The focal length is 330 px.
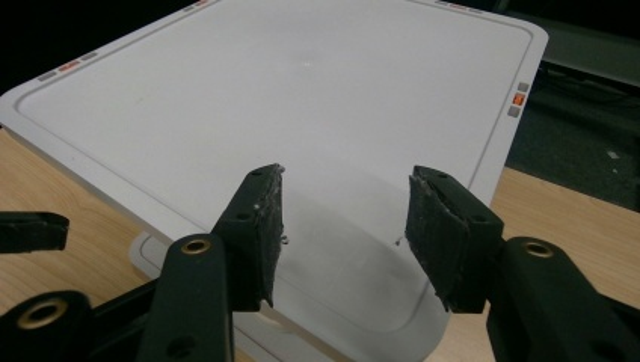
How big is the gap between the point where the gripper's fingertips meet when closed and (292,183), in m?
0.037

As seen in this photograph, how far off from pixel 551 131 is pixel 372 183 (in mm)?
1593

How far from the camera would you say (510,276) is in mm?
63

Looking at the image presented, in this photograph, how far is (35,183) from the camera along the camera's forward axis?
1.153 feet

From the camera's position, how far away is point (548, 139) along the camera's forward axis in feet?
4.465

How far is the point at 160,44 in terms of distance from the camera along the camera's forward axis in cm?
21.6

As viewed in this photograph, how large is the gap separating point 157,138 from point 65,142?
4.2 cm

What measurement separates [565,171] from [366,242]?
145.4 centimetres

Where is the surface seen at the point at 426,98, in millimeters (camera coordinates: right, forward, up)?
(59, 180, 45)

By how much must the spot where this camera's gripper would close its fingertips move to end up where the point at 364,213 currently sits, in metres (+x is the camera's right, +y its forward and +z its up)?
(0.009, 0.019, -0.007)

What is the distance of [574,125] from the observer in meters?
1.419

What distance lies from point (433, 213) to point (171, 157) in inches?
4.73

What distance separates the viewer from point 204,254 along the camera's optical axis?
65 millimetres

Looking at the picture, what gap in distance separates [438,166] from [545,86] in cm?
186.3

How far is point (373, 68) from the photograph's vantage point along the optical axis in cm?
20.0

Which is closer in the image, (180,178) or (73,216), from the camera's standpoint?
(180,178)

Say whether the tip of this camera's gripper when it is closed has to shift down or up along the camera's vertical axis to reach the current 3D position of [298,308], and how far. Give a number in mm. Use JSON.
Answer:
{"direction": "down", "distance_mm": 34}

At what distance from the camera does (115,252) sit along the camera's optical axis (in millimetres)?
300

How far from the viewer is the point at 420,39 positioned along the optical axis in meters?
0.223

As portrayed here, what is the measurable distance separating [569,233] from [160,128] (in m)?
0.368

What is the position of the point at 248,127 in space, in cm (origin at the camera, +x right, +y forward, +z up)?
(-3.6, 16.5, 2.7)

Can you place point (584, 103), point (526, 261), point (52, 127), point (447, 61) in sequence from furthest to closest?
point (584, 103), point (447, 61), point (52, 127), point (526, 261)

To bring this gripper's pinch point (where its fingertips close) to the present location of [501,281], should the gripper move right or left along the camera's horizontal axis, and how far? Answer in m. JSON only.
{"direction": "right", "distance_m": 0.029}

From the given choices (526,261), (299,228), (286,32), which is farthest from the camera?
(286,32)

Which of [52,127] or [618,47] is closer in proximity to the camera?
[52,127]

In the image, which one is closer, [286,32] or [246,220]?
[246,220]

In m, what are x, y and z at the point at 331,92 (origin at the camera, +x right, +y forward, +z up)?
(0.007, 0.184, 0.049)
